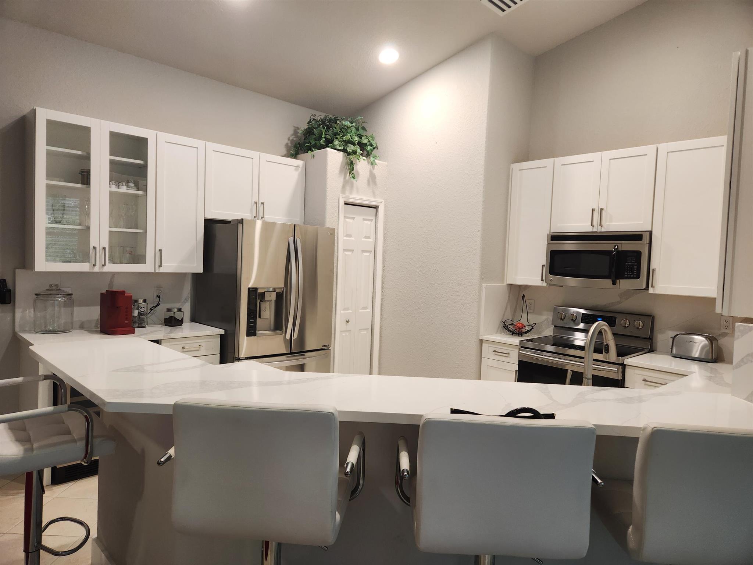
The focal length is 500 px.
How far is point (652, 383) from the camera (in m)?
3.210
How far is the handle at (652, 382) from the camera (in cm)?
321.6
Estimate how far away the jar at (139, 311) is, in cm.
393.3
